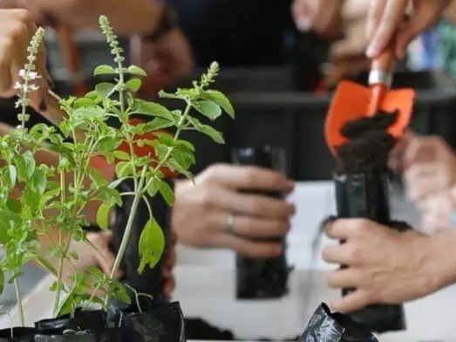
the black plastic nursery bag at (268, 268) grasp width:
0.05m
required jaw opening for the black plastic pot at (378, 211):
0.06m
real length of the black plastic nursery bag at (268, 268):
0.15m
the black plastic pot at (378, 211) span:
0.14m
